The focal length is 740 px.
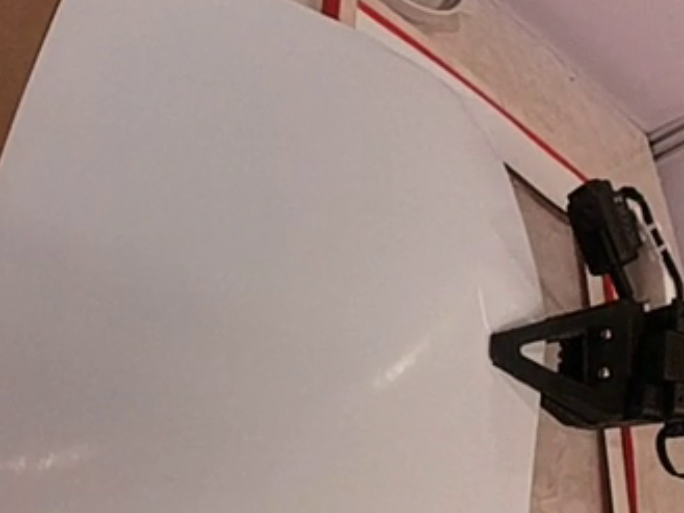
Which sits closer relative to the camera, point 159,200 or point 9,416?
point 9,416

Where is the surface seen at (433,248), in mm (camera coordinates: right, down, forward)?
(51, -5, 412)

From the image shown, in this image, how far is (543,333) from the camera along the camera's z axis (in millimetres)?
385

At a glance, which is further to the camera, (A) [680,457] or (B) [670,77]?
(B) [670,77]

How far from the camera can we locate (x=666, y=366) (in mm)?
357

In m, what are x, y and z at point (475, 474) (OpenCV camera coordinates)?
(0.071, 0.115, 0.374)

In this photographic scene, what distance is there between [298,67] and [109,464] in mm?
257

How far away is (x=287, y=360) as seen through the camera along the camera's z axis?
33.8 cm

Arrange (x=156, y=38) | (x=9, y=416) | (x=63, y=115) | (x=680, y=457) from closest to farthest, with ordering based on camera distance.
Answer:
(x=9, y=416) < (x=63, y=115) < (x=156, y=38) < (x=680, y=457)

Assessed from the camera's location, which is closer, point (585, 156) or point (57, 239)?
point (57, 239)

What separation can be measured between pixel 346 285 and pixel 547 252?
26.8 cm

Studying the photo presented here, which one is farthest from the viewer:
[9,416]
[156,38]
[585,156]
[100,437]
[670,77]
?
[670,77]

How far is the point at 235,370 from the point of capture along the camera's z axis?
1.052ft

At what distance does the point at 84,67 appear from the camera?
0.327 meters

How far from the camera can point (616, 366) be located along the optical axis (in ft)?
1.228

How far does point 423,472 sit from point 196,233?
0.162 meters

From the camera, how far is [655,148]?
97.8cm

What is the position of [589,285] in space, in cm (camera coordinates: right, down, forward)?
(21.1, 2.6, 60.5)

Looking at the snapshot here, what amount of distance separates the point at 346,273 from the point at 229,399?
0.097 meters

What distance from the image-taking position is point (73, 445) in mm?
262

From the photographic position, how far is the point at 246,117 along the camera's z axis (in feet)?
1.263

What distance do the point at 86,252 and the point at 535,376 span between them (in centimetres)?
23.7

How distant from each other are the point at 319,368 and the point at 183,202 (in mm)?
101
